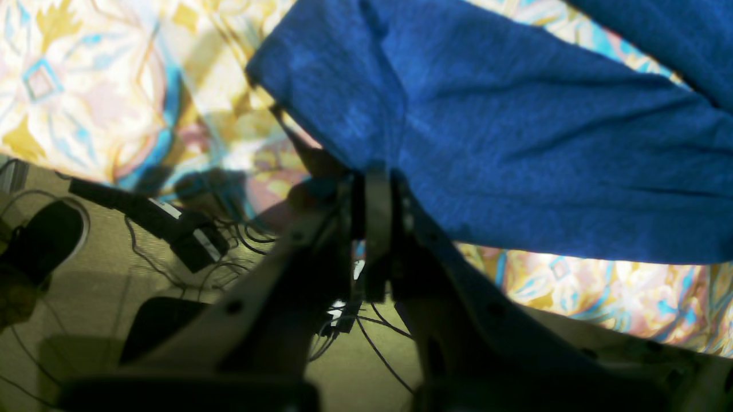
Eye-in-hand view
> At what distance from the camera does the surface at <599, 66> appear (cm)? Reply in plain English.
That's 14.6 centimeters.
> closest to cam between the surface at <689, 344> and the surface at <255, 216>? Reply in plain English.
The surface at <255, 216>, it seems.
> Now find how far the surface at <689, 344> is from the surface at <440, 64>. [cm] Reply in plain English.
Roughly 29.1 centimeters in a straight line.
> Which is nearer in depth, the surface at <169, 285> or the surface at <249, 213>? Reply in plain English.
The surface at <249, 213>, it seems.
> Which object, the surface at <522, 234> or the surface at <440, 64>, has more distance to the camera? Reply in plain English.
The surface at <522, 234>, it's more distant.
